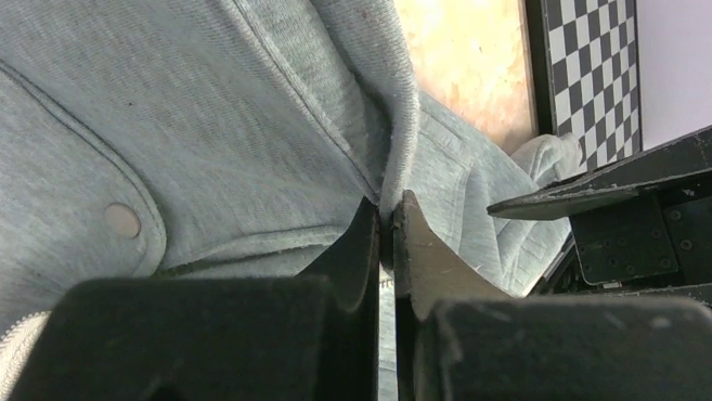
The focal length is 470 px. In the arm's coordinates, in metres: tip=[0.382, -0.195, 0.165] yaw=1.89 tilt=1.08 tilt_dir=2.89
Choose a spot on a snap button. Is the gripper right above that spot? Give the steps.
Snap button: at (120, 216)
Going straight down, the gripper lands at: (185, 168)
Gap right in the picture ≈ -0.051 m
Gap up in the picture ≈ -0.012 m
Picture right, in the arm's axes = (cos(yaw), sin(yaw)) = (cos(1.89), sin(1.89)) = (-0.314, 0.949)
Picture up, in the arm's axes = (-sin(yaw), cos(yaw)) = (-0.949, -0.314)
Move = gap right * picture right + gap up * picture up = -0.051 * (-0.314, 0.949) + (-0.012) * (-0.949, -0.314) = (0.027, -0.045) m
Goal = tip + move = (0.382, -0.195) + (0.027, -0.045) = (0.409, -0.240) m
Distance to move = sqrt(0.027^2 + (-0.045)^2) = 0.052 m
Lined up (within 0.02 m)? 0.052 >= 0.02, so no
